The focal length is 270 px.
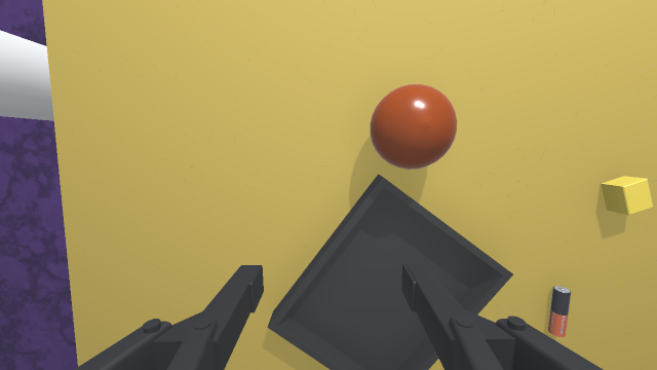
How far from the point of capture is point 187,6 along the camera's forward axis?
26.1cm

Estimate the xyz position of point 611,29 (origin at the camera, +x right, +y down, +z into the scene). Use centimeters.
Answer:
(26.6, -14.6, 25.7)

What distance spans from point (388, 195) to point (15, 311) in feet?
6.430

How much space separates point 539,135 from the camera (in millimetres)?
272

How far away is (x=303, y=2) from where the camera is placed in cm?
25.9

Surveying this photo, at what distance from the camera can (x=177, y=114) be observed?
27.5 centimetres

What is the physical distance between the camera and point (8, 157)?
1.205 m

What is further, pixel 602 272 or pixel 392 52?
pixel 602 272

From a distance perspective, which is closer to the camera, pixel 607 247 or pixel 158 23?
pixel 158 23

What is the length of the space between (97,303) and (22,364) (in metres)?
1.795

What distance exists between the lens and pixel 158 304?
305 mm

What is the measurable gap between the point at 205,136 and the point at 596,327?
467 millimetres

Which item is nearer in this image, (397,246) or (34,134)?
(397,246)

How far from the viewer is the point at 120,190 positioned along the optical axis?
28.7 cm

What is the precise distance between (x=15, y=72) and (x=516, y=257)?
0.548 metres

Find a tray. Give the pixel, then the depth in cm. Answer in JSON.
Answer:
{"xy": [366, 285], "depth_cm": 29.4}

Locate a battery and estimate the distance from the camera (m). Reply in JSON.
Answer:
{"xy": [559, 311], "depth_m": 0.284}

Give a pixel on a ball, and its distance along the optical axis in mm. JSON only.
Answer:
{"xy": [413, 126], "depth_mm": 204}

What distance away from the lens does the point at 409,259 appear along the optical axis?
0.289m

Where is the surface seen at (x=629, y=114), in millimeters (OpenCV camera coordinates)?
(295, -69, 268)

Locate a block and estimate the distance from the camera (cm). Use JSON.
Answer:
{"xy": [627, 194], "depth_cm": 25.6}
